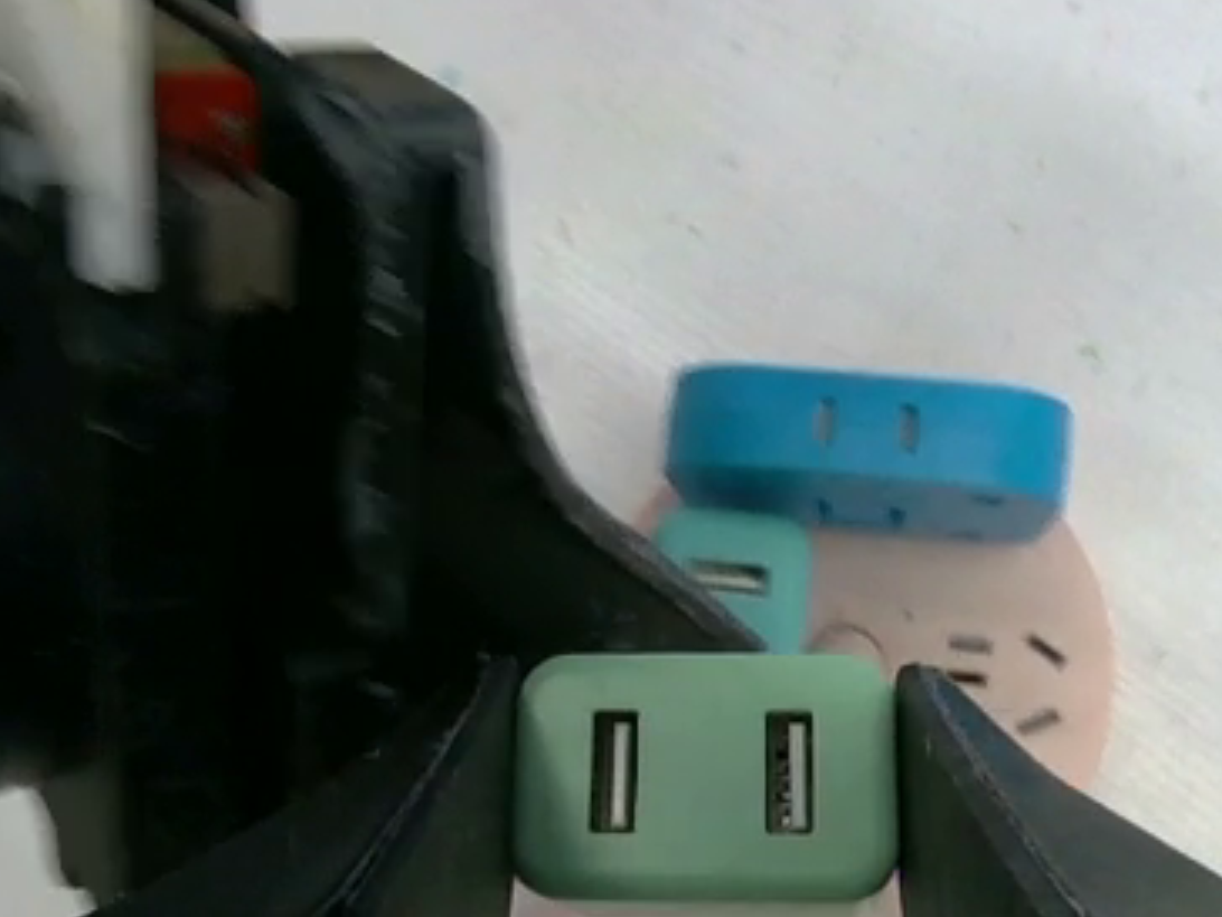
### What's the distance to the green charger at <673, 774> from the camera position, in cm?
12.9cm

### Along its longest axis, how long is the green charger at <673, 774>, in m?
0.037m

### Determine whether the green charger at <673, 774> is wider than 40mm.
nope

